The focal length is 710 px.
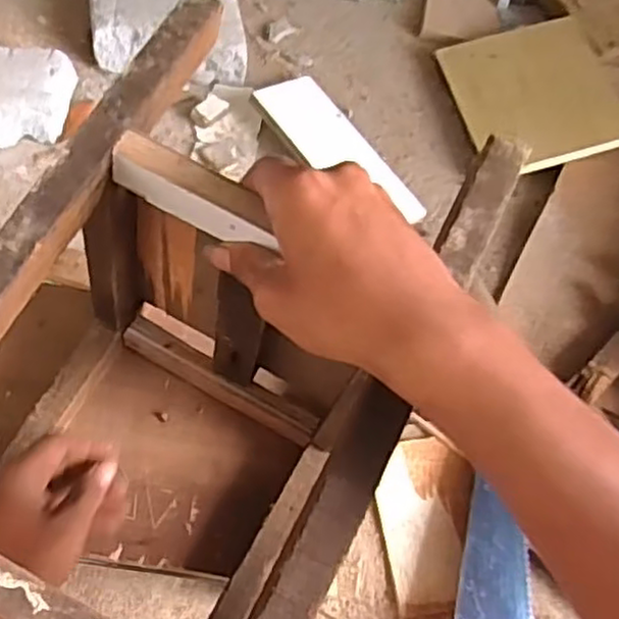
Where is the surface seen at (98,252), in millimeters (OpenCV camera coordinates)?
(-139, -36, 453)

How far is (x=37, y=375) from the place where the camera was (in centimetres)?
57.7

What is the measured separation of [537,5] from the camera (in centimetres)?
115.2

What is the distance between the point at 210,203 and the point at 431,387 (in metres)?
0.15

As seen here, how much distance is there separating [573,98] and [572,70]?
5.2cm

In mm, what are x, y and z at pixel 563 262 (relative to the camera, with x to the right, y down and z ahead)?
(308, -51, 976)

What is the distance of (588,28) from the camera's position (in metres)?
1.13

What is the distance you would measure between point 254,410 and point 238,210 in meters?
0.23

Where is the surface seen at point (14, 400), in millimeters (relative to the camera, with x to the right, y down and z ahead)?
(-246, 76, 556)

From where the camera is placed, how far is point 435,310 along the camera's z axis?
30.0 cm

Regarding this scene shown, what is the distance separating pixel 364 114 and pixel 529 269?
30.7 centimetres

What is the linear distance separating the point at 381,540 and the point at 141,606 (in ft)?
0.87

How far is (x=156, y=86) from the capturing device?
388mm

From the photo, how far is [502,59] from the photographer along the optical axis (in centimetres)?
109.9

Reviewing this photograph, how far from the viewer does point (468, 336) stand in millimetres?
298

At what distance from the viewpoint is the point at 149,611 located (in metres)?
0.68

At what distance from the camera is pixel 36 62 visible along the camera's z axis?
907 mm
